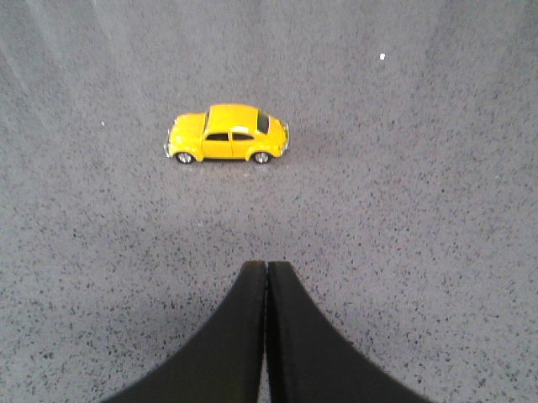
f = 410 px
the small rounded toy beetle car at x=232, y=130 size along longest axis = 10.6cm
